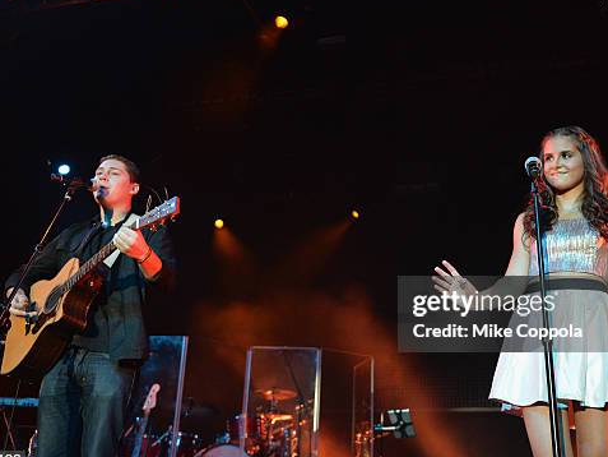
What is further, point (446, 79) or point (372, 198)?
point (372, 198)

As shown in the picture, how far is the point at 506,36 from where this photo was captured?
21.3 ft

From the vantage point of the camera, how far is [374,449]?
28.9ft

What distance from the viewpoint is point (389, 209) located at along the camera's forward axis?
9.61m

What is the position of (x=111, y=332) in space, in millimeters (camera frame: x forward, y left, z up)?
(2900, 887, -480)

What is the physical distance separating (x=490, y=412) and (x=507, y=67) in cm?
460

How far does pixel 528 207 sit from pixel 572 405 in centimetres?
84

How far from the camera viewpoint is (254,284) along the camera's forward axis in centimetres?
1015

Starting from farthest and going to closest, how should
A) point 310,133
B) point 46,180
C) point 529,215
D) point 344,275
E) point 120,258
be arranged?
point 344,275 → point 310,133 → point 46,180 → point 120,258 → point 529,215

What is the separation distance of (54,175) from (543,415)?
292cm

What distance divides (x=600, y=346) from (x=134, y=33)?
17.8ft

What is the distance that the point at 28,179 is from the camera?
6.77 m

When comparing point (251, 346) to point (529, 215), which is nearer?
point (529, 215)

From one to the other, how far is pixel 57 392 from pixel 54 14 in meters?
4.36

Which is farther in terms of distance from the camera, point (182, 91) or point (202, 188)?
point (202, 188)

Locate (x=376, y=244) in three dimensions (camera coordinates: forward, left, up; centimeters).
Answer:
(976, -115, -25)

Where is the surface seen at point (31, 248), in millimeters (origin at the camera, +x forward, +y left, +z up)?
(6747, 2910, -211)

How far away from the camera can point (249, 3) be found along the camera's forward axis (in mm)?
6139

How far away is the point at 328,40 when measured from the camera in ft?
21.9

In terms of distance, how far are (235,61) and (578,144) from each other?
500 cm

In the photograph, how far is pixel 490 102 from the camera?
746 cm

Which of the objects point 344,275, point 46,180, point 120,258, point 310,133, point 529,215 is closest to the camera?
point 529,215

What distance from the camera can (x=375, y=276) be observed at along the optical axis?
965cm
